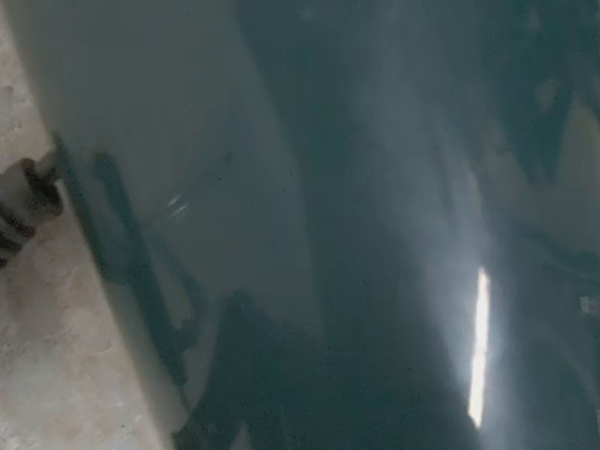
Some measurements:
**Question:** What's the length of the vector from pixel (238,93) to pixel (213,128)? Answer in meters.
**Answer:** 0.005 meters.

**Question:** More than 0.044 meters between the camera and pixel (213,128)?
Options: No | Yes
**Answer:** Yes

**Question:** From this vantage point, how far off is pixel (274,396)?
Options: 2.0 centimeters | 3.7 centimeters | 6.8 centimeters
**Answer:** 6.8 centimeters

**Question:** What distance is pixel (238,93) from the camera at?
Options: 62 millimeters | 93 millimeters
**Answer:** 62 millimeters

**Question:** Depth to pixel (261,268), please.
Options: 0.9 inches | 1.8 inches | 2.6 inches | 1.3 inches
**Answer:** 2.6 inches

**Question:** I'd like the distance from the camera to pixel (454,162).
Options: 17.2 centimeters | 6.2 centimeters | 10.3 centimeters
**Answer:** 6.2 centimeters

